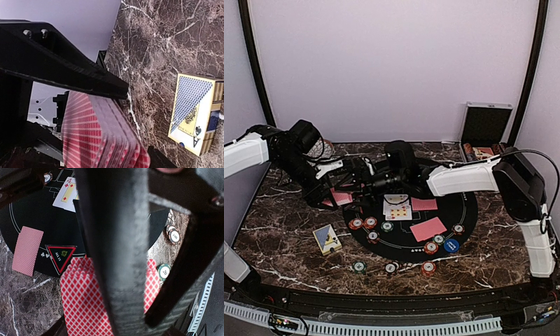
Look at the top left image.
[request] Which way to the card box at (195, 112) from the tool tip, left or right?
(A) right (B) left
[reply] A
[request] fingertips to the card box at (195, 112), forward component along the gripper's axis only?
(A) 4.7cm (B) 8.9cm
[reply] B
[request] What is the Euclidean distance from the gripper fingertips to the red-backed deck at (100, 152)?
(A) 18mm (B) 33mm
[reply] B
